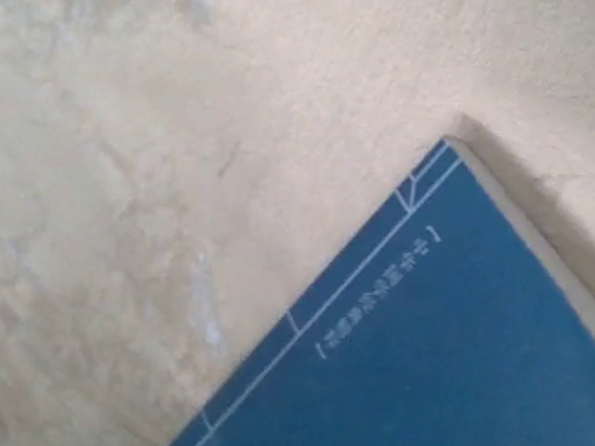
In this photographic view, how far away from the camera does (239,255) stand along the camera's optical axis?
0.746ft

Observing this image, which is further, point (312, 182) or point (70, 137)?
point (70, 137)

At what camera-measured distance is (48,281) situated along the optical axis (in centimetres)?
30.2

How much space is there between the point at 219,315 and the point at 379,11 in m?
0.11

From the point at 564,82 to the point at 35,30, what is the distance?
0.751 feet

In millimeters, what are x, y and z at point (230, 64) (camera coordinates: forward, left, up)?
(230, 20, 49)

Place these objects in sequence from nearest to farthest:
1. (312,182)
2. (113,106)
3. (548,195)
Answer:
(548,195) < (312,182) < (113,106)

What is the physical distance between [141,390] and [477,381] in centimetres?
14.3

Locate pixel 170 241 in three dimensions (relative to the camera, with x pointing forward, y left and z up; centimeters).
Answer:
(25.0, 4.2, -0.6)

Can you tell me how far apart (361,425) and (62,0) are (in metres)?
0.21

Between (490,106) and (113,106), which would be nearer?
(490,106)

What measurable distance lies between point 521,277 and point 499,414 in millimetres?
31

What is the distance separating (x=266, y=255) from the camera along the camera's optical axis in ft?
0.72

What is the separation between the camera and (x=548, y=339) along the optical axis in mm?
145

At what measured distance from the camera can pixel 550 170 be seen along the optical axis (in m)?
0.16

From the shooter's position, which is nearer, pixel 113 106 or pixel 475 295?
pixel 475 295

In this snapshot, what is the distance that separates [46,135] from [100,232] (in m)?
0.05

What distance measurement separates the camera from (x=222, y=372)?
232 millimetres

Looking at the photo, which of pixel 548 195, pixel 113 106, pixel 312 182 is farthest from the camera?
pixel 113 106

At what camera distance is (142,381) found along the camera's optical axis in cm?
26.0

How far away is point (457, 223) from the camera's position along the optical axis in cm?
16.3

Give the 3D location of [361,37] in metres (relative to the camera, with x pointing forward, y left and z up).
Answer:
(0.195, -0.018, 0.050)

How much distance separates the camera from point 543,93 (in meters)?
0.16
